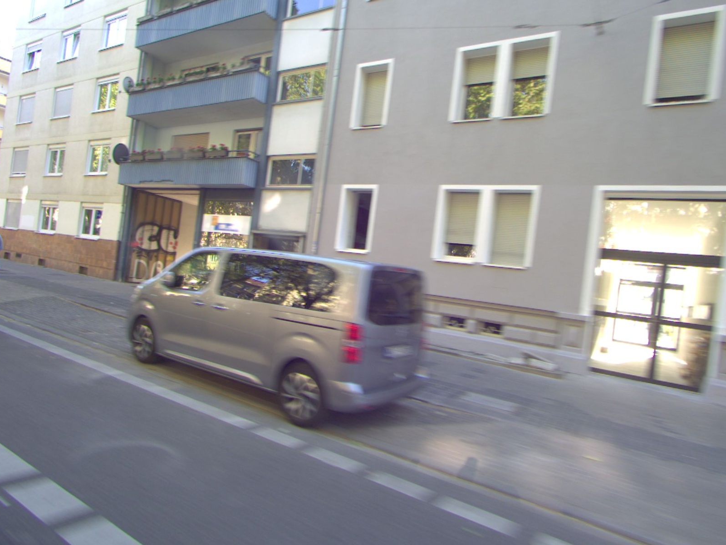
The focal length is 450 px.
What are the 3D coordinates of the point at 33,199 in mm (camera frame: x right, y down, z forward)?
(-16877, -3612, 23505)

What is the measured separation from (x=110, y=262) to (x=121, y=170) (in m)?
3.79

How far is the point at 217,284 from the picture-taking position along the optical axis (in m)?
5.89

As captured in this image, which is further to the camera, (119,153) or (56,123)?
(56,123)

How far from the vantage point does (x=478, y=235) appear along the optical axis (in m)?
10.5

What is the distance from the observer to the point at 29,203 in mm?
23763

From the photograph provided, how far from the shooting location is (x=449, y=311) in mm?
10858

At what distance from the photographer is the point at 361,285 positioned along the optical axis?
477cm

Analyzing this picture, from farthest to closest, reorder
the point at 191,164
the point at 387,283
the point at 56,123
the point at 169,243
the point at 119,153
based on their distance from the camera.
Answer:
the point at 56,123 → the point at 169,243 → the point at 119,153 → the point at 191,164 → the point at 387,283

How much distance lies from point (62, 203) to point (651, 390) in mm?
24539

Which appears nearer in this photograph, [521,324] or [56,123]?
[521,324]

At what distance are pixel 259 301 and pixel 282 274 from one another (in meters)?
0.43

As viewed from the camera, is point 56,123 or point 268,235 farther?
point 56,123

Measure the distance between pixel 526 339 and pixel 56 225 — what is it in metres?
22.2

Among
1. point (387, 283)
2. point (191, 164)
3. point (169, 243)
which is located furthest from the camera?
point (169, 243)

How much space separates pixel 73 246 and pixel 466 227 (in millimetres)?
18681

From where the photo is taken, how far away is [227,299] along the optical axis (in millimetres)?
5721

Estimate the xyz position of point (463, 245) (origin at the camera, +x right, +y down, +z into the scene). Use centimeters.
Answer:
(252, -66, 1111)

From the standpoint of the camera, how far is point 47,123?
2333 cm

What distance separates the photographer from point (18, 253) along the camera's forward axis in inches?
945

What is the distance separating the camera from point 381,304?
4.87 metres

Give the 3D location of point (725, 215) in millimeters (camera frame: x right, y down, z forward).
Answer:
(8028, -1220, 9756)

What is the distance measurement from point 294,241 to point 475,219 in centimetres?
608
